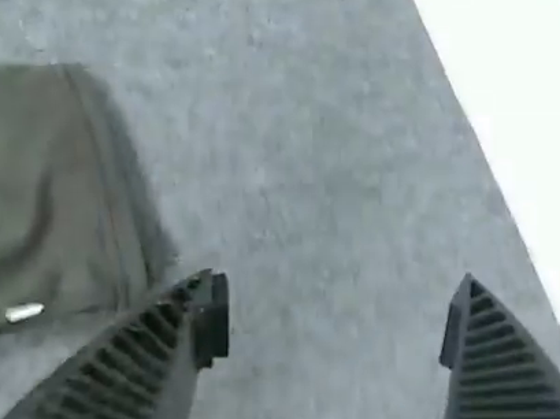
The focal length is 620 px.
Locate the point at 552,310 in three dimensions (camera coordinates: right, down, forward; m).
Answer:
(0.192, 0.071, 0.447)

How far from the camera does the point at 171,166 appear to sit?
382 millimetres

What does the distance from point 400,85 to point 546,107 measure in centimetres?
10.1

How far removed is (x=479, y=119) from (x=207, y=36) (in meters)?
0.212

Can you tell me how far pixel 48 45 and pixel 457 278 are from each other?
30.5cm

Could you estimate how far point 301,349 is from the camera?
14.84 inches

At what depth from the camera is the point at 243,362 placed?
36.3cm

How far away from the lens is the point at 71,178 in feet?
1.151

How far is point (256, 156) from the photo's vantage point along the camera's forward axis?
1.324 feet

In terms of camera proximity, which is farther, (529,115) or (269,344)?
(529,115)

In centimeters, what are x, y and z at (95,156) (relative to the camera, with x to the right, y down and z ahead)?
(-10.8, -3.1, 36.0)

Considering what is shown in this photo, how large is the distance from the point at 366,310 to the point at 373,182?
0.088 metres

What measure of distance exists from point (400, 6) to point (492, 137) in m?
0.122

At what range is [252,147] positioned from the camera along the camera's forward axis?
40.4cm

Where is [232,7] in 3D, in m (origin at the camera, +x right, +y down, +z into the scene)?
(-0.033, -0.140, 0.428)

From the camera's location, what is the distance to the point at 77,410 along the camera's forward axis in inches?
3.53

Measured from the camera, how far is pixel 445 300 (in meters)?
0.420

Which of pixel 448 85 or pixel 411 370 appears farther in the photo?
pixel 448 85

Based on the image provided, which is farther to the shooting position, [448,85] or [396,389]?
[448,85]

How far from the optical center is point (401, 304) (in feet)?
1.340

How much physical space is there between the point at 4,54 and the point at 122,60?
68 millimetres
